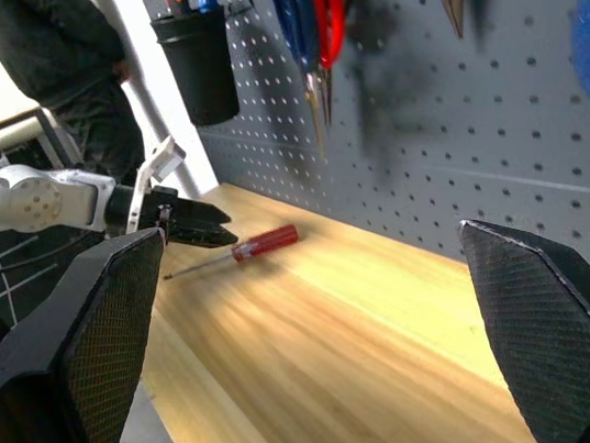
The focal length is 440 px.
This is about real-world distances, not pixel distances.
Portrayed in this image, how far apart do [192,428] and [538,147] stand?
33.2cm

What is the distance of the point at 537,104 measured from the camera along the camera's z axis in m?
0.29

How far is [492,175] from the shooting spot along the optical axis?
34.4cm

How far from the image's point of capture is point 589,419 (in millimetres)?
66

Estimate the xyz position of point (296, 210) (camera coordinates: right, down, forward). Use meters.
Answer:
(0.000, -0.017, 0.620)

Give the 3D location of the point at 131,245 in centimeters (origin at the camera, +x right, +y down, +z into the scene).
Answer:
(-3.3, 0.5, 8.5)

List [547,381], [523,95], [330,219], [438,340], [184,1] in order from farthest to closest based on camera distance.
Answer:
[330,219]
[184,1]
[438,340]
[523,95]
[547,381]

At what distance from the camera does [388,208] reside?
46.9 centimetres

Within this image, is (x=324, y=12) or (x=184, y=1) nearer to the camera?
(x=324, y=12)

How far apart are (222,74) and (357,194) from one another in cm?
20.0

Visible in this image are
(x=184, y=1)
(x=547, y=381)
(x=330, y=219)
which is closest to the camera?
(x=547, y=381)

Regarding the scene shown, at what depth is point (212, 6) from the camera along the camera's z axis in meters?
0.45

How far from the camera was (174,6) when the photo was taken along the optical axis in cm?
44.9

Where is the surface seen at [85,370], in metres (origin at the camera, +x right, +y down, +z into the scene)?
(-0.031, 0.022, 0.062)

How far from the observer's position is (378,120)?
40.3cm

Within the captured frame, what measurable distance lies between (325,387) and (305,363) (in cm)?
3.2

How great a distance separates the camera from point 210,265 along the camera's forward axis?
0.56 m

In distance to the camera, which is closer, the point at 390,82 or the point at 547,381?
the point at 547,381

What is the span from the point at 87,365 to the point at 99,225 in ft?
1.43

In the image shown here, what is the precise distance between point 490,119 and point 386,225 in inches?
7.46

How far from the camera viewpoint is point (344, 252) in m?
0.50

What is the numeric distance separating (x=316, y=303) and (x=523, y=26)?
28.3 cm

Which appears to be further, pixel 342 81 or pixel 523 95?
pixel 342 81
